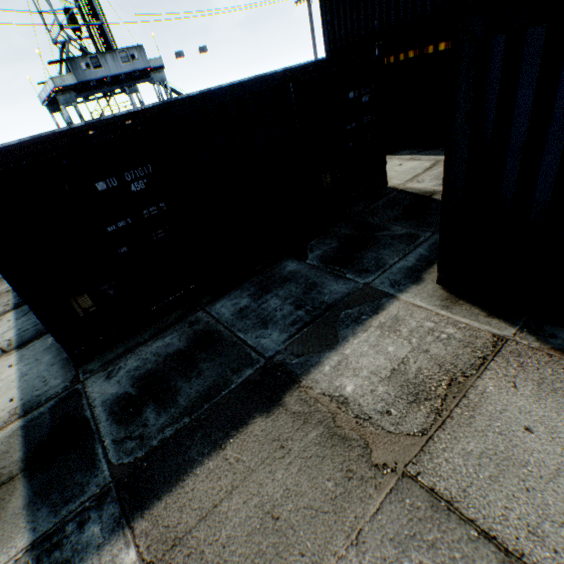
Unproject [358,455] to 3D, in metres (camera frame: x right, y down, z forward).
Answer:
(0.70, 1.59, 2.88)

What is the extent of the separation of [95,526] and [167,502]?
0.68 metres

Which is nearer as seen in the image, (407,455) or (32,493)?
(407,455)

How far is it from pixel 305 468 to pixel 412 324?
87.4 inches

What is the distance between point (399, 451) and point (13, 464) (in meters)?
4.29

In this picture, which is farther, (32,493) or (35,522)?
(32,493)

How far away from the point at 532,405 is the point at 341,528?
2.05 m

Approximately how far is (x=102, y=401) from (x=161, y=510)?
6.19 feet

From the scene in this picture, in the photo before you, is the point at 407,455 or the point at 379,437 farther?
the point at 379,437

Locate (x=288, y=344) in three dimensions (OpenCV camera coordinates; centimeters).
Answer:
(10, 86, 428)

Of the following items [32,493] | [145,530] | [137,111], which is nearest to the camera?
[145,530]

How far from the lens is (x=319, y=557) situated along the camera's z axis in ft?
7.63

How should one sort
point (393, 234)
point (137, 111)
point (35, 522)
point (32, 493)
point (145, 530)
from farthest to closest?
point (393, 234) → point (137, 111) → point (32, 493) → point (35, 522) → point (145, 530)

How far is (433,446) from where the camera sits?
2.82 metres

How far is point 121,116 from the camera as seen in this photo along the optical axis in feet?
14.2

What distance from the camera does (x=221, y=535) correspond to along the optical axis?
257 cm

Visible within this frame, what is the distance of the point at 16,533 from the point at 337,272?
5.05 metres

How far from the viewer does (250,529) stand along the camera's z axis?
2.57 m

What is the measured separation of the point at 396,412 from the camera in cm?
316

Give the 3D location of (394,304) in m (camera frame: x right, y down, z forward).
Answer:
(1.58, 0.33, 4.50)

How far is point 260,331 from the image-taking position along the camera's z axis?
4.64 metres

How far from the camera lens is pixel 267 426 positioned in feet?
10.9

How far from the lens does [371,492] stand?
261 centimetres
